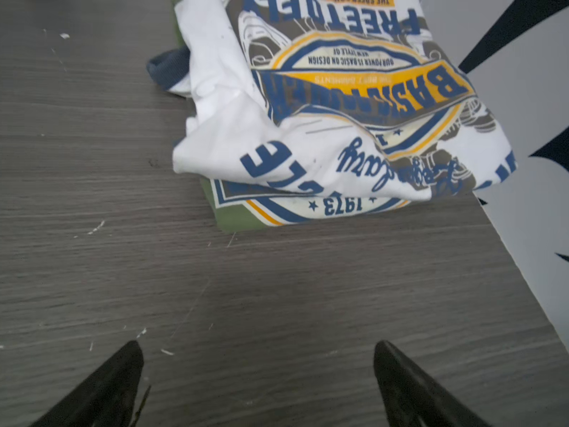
**Question:** Tell me the distance between the camera and the spot at (58, 360). Use millimeters. Digits only.
**Answer:** 116

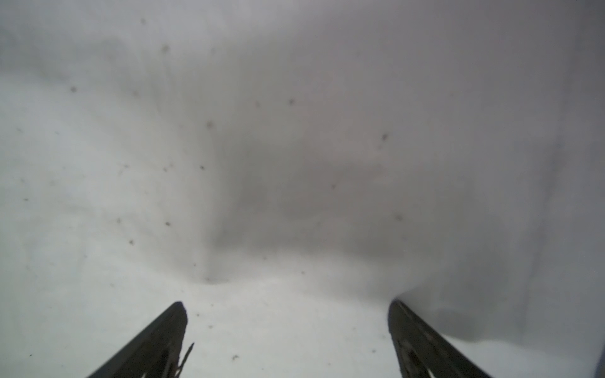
**Question:** Tell me the distance between the camera and the spot at (54, 209). Use millimeters. Digits only.
**Answer:** 106

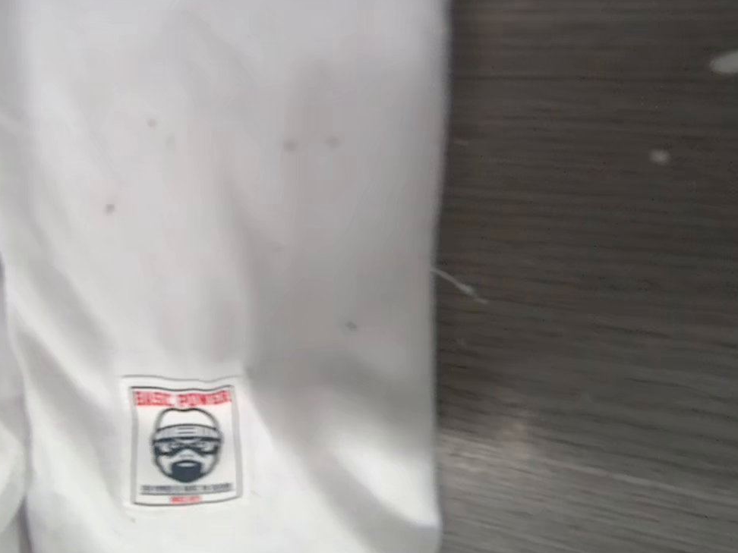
**Question:** Tell me the distance between the camera and the spot at (695, 117). Use millimeters. Digits only.
**Answer:** 126

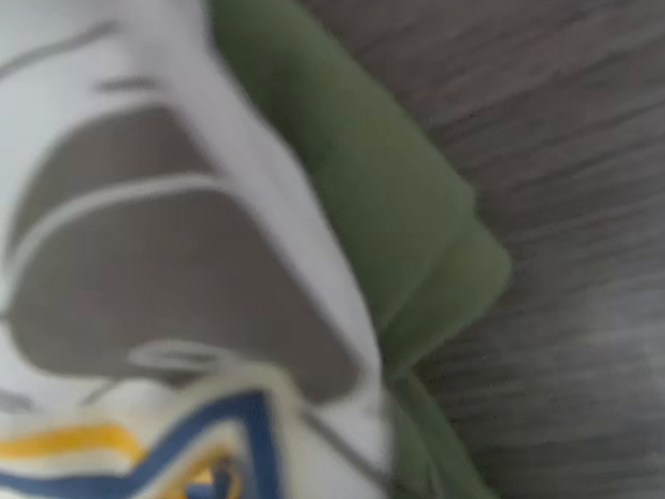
**Question:** Tell me the distance between the camera and the spot at (103, 474). Use millimeters. Digits only.
**Answer:** 88

